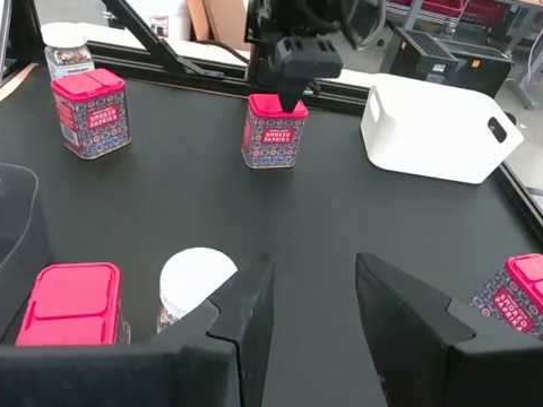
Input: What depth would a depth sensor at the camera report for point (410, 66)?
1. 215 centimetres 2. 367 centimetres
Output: 1.
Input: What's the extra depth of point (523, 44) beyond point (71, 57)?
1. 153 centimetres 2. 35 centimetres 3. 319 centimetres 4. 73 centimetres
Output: 3.
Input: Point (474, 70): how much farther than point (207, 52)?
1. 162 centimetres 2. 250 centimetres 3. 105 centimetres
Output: 1.
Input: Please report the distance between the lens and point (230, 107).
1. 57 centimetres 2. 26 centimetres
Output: 1.
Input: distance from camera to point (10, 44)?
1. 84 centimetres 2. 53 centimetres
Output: 2.
